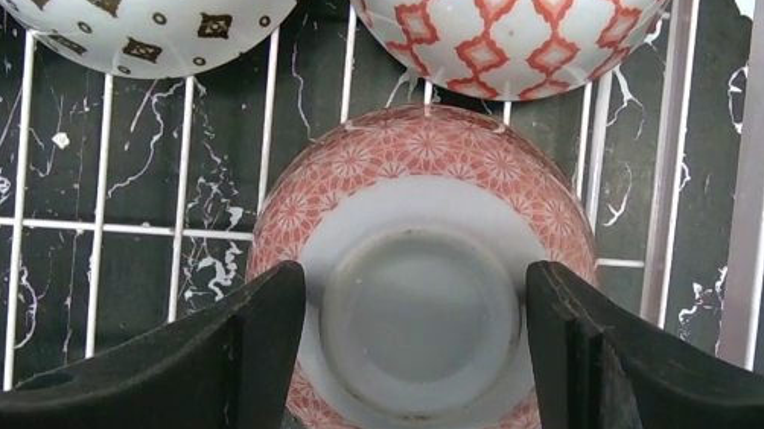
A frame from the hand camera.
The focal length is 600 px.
Question: State whether the red-lattice bowl near (509, 2) appears to the right or left of the fingertips in the image.
Answer: right

Question: with the red-lattice bowl near (509, 2) as reference, is the pink-red bowl near (417, 344) up or down in the image
Answer: down

